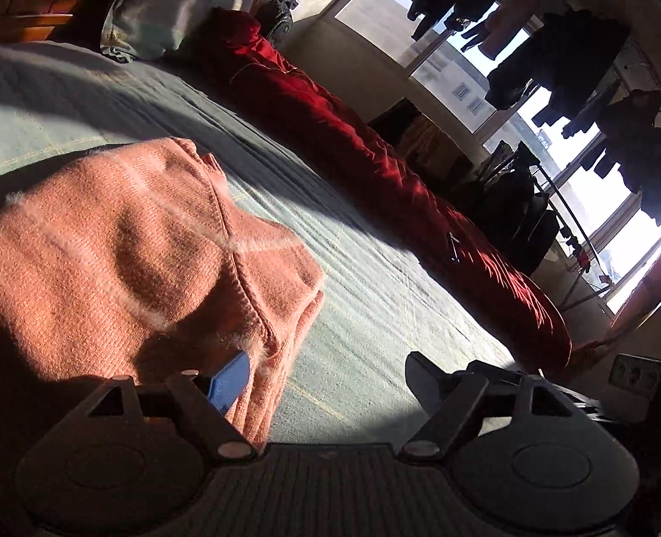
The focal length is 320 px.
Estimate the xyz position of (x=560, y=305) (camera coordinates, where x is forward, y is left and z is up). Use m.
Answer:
(2.248, -2.004, -0.299)

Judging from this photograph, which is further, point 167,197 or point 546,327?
point 546,327

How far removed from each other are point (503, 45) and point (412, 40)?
83.4 cm

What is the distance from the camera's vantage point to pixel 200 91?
2.123 feet

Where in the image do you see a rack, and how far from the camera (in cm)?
[568, 208], 169.1 cm

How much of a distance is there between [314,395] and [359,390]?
0.064m

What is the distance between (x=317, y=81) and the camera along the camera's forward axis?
6.965ft

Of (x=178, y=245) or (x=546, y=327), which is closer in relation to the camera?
(x=178, y=245)

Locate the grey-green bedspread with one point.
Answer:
(373, 292)

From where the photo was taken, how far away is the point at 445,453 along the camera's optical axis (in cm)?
5.9

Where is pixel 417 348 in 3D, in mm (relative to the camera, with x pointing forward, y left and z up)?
(460, -132, -120)

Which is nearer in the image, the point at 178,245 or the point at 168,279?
the point at 168,279

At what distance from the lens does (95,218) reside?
0.543 feet

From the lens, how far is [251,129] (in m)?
0.658

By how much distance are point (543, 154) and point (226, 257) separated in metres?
2.852

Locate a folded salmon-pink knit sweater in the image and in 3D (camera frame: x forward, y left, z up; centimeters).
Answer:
[130,257], at (17.4, 12.6, 0.8)

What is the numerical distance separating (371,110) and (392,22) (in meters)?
0.781

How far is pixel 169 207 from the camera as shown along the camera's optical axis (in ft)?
0.717

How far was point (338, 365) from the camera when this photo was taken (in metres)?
0.309

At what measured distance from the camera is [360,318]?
0.404m
